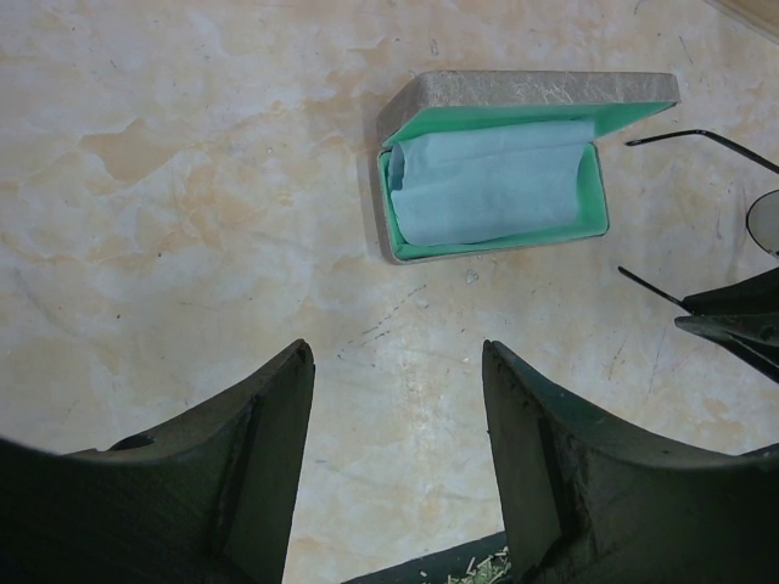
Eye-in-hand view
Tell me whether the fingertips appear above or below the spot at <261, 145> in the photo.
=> The fingertips appear below the spot at <261, 145> in the photo.
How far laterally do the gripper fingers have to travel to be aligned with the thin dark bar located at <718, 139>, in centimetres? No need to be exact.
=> About 26cm right, I think.
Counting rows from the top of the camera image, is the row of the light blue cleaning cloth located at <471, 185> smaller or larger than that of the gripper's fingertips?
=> The row number is smaller for the light blue cleaning cloth located at <471, 185>.
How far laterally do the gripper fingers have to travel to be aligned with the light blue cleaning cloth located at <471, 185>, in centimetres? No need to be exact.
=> About 4cm right, I think.
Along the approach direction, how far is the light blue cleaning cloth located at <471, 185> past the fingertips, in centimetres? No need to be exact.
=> Still 16cm.
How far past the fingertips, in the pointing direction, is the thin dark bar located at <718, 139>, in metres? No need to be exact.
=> The thin dark bar located at <718, 139> is 0.27m ahead.
